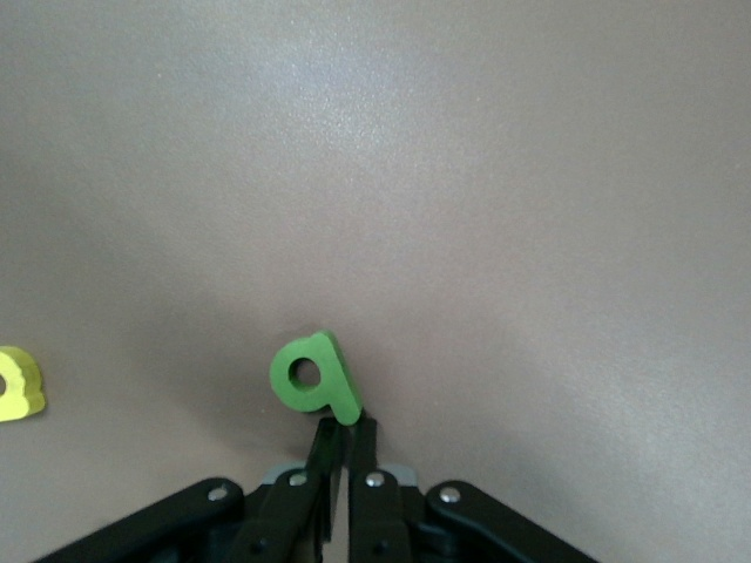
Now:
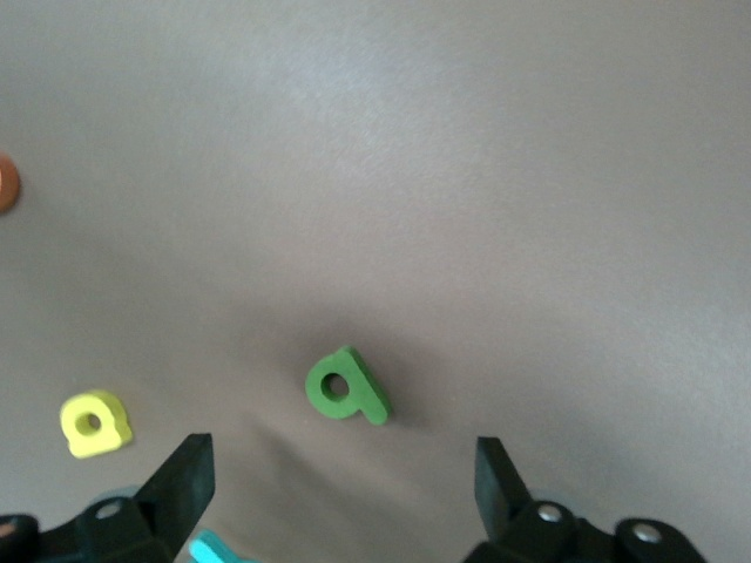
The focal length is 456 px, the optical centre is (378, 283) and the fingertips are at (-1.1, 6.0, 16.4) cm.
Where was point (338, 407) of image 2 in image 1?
[304, 398]
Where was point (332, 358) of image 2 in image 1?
[307, 341]
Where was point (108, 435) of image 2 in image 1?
[13, 401]
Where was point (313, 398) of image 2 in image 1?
[277, 384]
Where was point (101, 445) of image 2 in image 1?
[4, 412]
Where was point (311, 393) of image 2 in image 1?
[275, 378]
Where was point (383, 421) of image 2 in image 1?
[353, 421]
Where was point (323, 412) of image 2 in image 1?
[285, 402]
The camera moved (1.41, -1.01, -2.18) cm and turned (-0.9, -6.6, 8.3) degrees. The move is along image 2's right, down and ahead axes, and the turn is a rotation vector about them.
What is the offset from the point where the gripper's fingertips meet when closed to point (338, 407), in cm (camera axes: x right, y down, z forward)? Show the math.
In image 1: (304, 398)
Lens distortion: small
Without the rotation = (304, 398) rotated by (0.9, 6.6, -8.3) degrees = (374, 395)
Shift in x = 374 - 338 = 36 px
Pixels from centre = 374 - 378 = -4 px
Depth = (focal length * move right - pixels from centre * move ahead) / shift = (456 * 1.41 - (-4) * (-2.18)) / 36 = (642.96 - 8.72) / 36 = 634.24 / 36 = 17.6 cm
Right of the camera = (x - centre x) * depth / focal length = (338 - 378) * 17.6 / 456 = -1.5 cm
Down from the camera = (y - centre y) * depth / focal length = (407 - 283) * 17.6 / 456 = 4.8 cm
Offset = (right, down, depth) - fingertips = (-1.5, 4.8, 17.6) - (-1.1, 6.0, 16.4) = (-0.4, -1.2, 1.2) cm
Between the fingers? maybe
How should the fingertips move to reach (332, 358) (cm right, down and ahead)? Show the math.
In image 1: (307, 341)
Lens distortion: small
Without the rotation = (307, 341) rotated by (0.9, 6.6, -8.3) degrees = (368, 339)
Shift in x = 368 - 332 = 36 px
Pixels from centre = 368 - 378 = -10 px
Depth = (focal length * move right - pixels from centre * move ahead) / shift = (456 * 1.41 - (-10) * (-2.18)) / 36 = (642.96 - 21.8) / 36 = 621.16 / 36 = 17.3 cm
Right of the camera = (x - centre x) * depth / focal length = (332 - 378) * 17.3 / 456 = -1.7 cm
Down from the camera = (y - centre y) * depth / focal length = (358 - 283) * 17.3 / 456 = 2.8 cm
Offset = (right, down, depth) - fingertips = (-1.7, 2.8, 17.3) - (-1.1, 6.0, 16.4) = (-0.6, -3.2, 0.9) cm
Between the fingers? no
